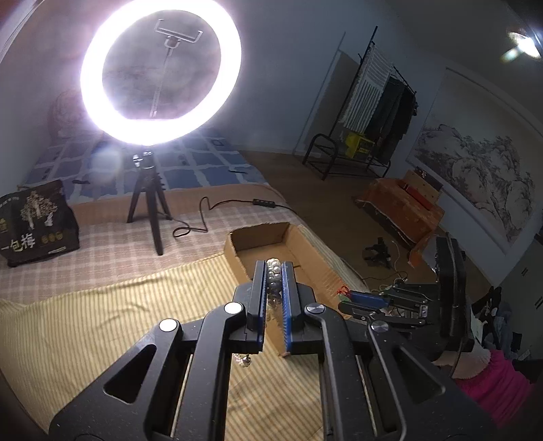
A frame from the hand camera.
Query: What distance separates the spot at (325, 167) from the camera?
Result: Close to 87.3 inches.
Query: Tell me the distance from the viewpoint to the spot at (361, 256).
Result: The depth is 46.0 inches.
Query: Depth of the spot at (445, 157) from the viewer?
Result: I'd estimate 85.6 inches.
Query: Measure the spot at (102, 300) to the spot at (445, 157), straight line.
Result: roughly 139.2 inches
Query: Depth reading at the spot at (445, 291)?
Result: About 4.8 inches from the camera.
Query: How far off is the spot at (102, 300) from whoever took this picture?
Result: Somewhere near 9.6 inches.
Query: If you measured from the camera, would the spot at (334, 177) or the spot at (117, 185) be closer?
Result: I'd say the spot at (117, 185).
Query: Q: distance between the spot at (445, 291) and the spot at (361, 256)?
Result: My estimate is 44.7 inches.
